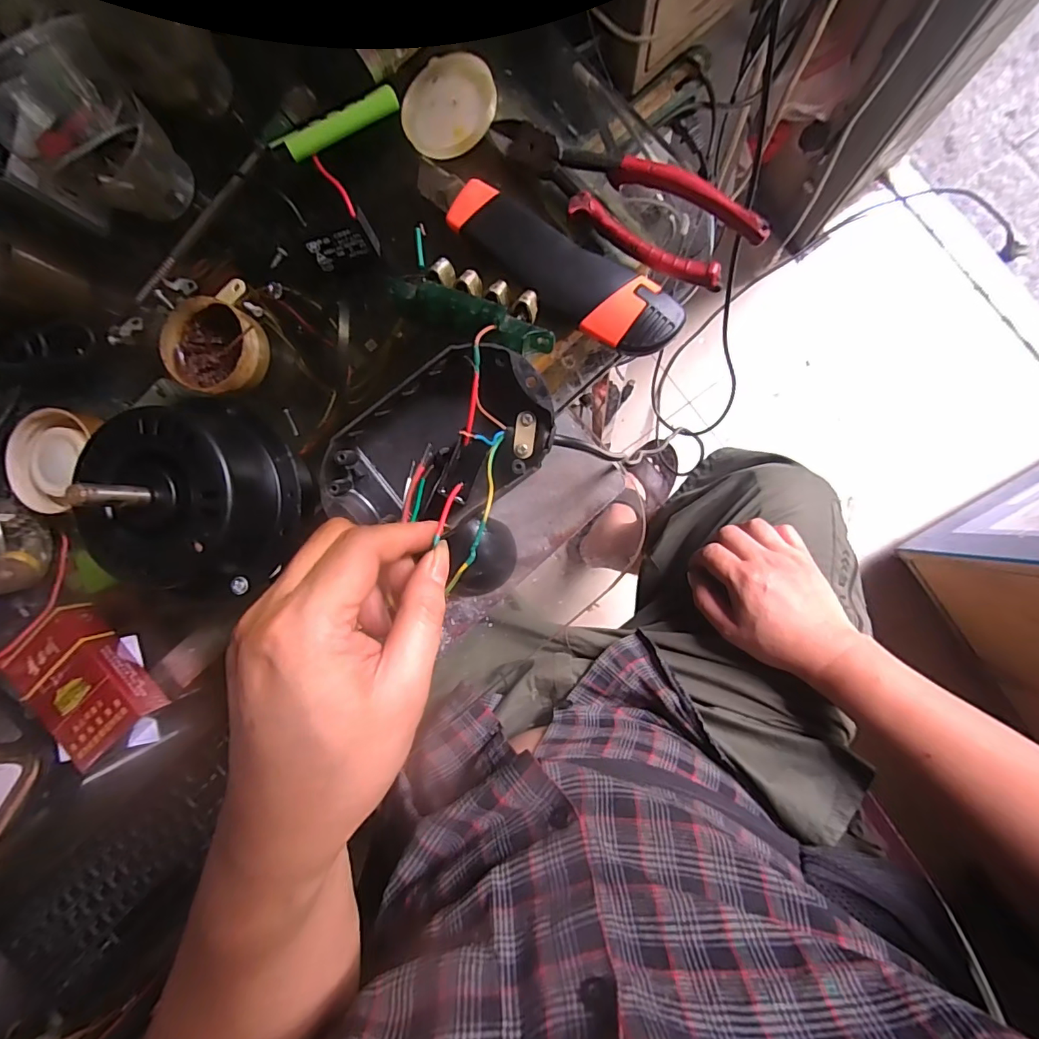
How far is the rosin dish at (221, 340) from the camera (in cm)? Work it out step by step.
Opposite edges: (158, 347), (270, 347)
Physical size parallel to the image plane: about 6.9 cm
Size in the image = 270 - 158 = 112 px
Focal length: about 490 px
Distance from the camera = focal length * physical size / size in the image = 490 * 6.9 / 112 = 30.2 cm
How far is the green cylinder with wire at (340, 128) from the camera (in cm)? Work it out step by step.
Opposite edges: (287, 152), (396, 95)
Physical size parallel to the image plane: about 7.1 cm
Size in the image = sqrt((396 - 287)^2 + (152 - 95)^2) = 123 px
Distance from the camera = focal length * physical size / size in the image = 490 * 7.1 / 123 = 28.3 cm
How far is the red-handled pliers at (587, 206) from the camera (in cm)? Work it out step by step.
Opposite edges: (491, 128), (720, 266)
Physical size parallel to the image plane: about 14.3 cm
Size in the image = sqrt((720 - 491)^2 + (266 - 128)^2) = 267 px
Distance from the camera = focal length * physical size / size in the image = 490 * 14.3 / 267 = 26.2 cm
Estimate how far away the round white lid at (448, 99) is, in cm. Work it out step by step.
Opposite edges: (449, 52), (448, 161)
Physical size parallel to the image plane: about 6.2 cm
Size in the image = sqrt((449 - 448)^2 + (161 - 52)^2) = 109 px
Distance from the camera = focal length * physical size / size in the image = 490 * 6.2 / 109 = 27.9 cm
